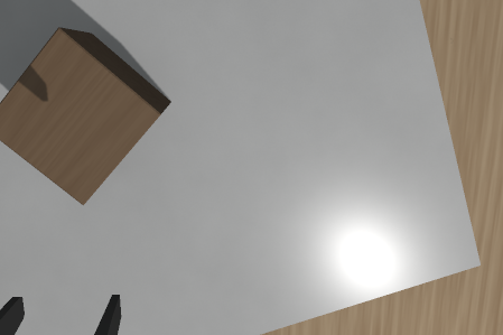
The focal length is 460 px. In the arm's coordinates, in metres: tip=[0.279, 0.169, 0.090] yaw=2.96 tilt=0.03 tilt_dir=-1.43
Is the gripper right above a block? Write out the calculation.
Block: at (76, 112)
Where the gripper would land: (143, 173)
Gap right in the picture ≈ -0.020 m
Gap up in the picture ≈ 0.044 m
Picture right, in the arm's axes = (cos(yaw), sin(yaw)) = (cos(2.96), sin(2.96)) = (-0.984, 0.181)
Picture up, in the arm's axes = (-sin(yaw), cos(yaw)) = (-0.181, -0.984)
Move = gap right × picture right + gap up × picture up = -0.020 × (-0.984, 0.181) + 0.044 × (-0.181, -0.984) = (0.012, -0.047) m
New position = tip + move = (0.279, 0.169) + (0.012, -0.047) = (0.291, 0.122) m
Length of the move = √(0.012² + (-0.047)²) = 0.049 m
Lined up (within 0.02 m)? 0.049 ≥ 0.02, so no
